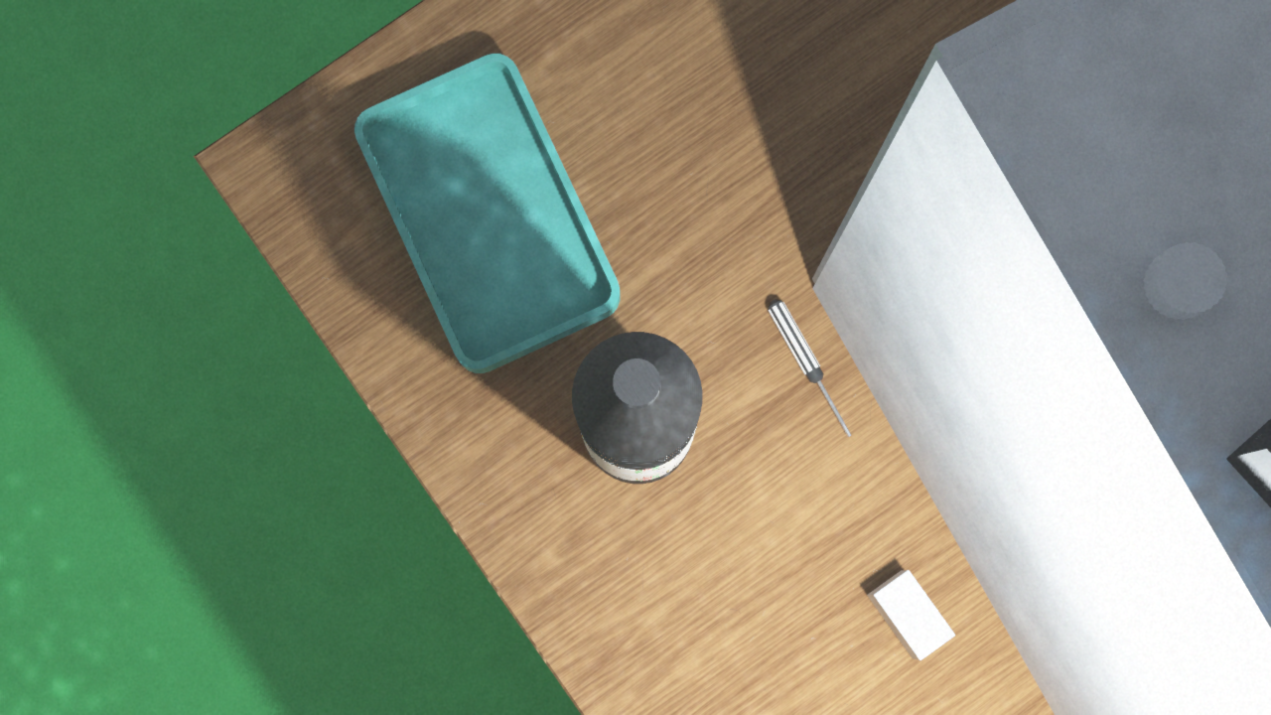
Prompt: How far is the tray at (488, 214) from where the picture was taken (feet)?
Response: Depth: 4.8 ft.

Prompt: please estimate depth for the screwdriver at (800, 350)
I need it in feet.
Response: It's roughly 4.7 ft from the lens.

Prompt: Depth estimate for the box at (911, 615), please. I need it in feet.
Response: About 4.5 ft from the camera.

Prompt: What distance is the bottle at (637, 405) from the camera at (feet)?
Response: 3.7 ft, roughly.

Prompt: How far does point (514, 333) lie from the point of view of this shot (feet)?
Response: It's about 4.7 ft away.

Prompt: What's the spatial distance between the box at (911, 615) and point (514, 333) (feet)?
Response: About 1.3 ft.

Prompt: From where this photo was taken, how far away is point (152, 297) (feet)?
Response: It's 7.6 ft away.

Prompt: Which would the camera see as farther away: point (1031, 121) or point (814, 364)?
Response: It's point (814, 364).

